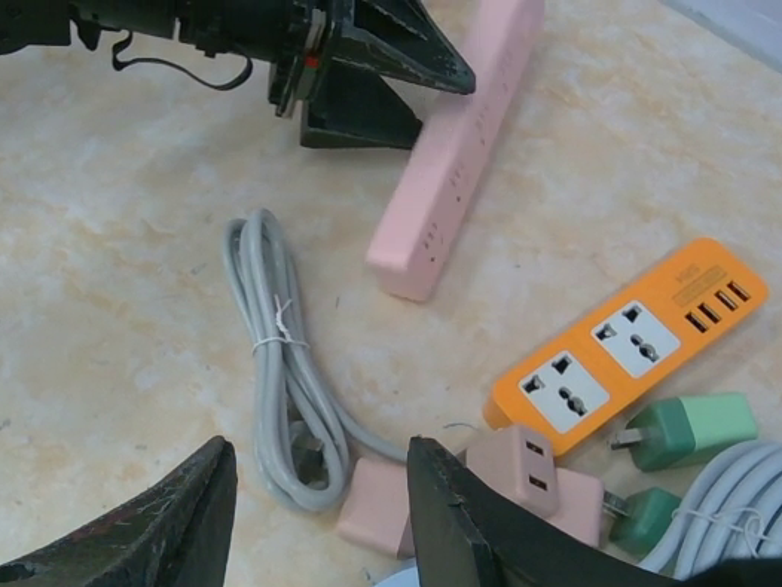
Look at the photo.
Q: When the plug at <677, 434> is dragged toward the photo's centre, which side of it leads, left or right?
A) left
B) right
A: A) left
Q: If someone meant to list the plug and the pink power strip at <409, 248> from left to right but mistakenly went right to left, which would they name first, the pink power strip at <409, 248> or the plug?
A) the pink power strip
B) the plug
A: B) the plug
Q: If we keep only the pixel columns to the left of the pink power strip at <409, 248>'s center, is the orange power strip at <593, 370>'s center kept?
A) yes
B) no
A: B) no
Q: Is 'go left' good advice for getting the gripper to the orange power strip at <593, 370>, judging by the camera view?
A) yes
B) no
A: B) no
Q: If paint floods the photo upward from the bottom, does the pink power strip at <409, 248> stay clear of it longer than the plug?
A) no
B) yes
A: B) yes
